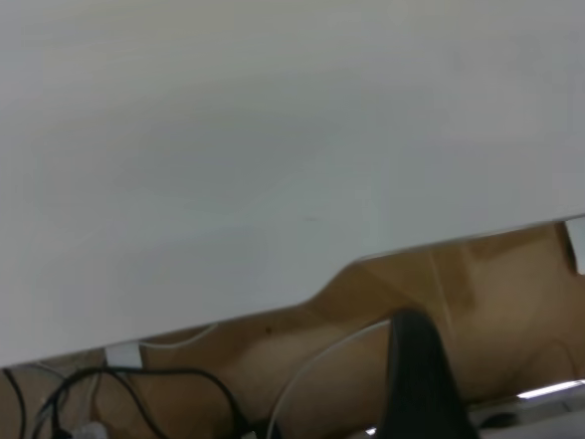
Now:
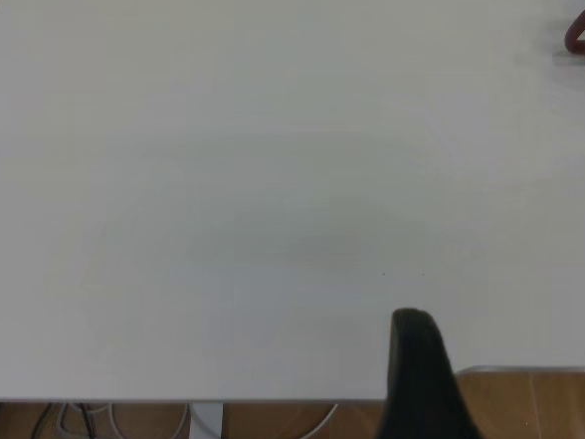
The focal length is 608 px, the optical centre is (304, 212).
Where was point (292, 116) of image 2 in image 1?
[129, 13]
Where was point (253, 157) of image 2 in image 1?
[91, 69]
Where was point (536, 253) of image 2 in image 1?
[410, 131]
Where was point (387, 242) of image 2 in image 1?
[259, 145]
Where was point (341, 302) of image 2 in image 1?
[221, 218]
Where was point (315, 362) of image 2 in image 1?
[204, 286]
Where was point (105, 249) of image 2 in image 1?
out of view
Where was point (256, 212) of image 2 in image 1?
[108, 134]
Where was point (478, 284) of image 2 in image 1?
[357, 173]
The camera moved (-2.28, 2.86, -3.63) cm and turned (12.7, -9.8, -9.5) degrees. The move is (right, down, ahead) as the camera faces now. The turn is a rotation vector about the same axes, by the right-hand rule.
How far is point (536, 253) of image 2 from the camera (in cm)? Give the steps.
Same point in image 1: (410, 131)
Lens distortion: small
Without the rotation = (410, 131) rotated by (-12.7, 9.8, 9.5) degrees = (522, 294)
Disparity in y = 294 - 253 = 41 px
Pixels from centre = 294 - 212 = 82 px
Depth = (focal length · move down - pixels from centre · move ahead) / disparity = (608 · 2.86 - 82 · (-3.63)) / 41 = (1738.88 - (-297.66)) / 41 = 2036.54 / 41 = 49.7 cm
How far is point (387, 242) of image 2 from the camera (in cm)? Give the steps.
Same point in image 1: (259, 145)
Lens distortion: small
Without the rotation = (259, 145) rotated by (-12.7, 9.8, 9.5) degrees = (364, 282)
Disparity in y = 282 - 242 = 40 px
Pixels from centre = 282 - 212 = 70 px
Depth = (focal length · move down - pixels from centre · move ahead) / disparity = (608 · 2.86 - 70 · (-3.63)) / 40 = (1738.88 - (-254.1)) / 40 = 1992.98 / 40 = 49.8 cm
